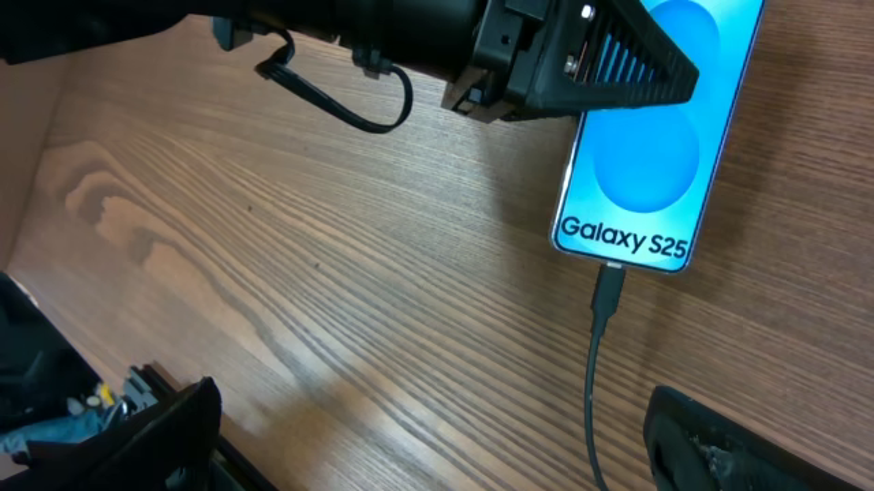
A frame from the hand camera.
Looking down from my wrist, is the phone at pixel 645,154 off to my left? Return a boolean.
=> false
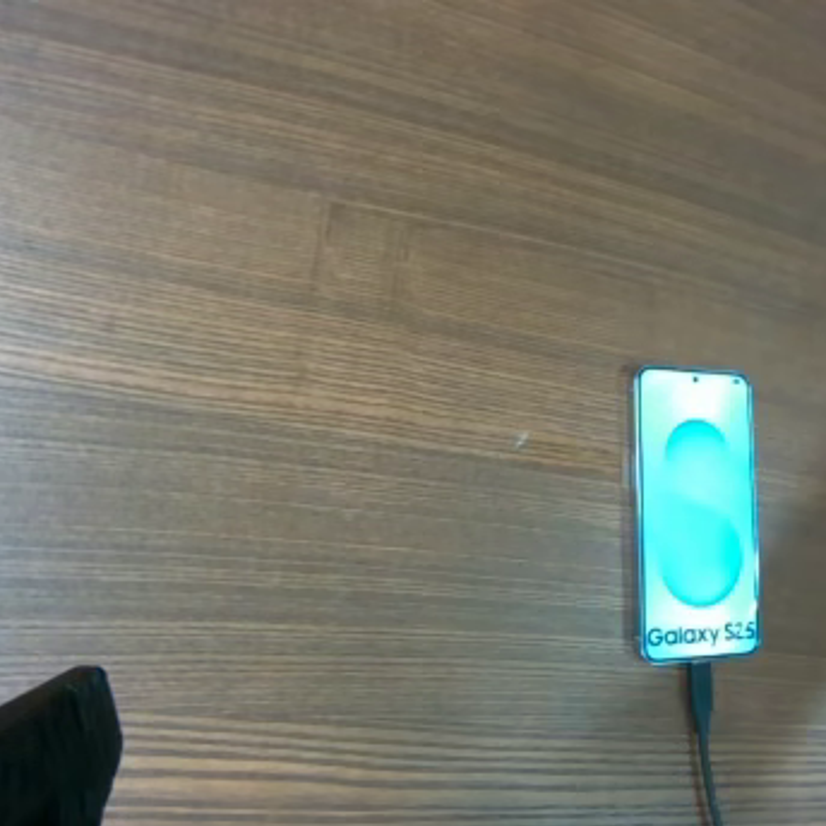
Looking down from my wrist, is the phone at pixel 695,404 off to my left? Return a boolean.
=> false
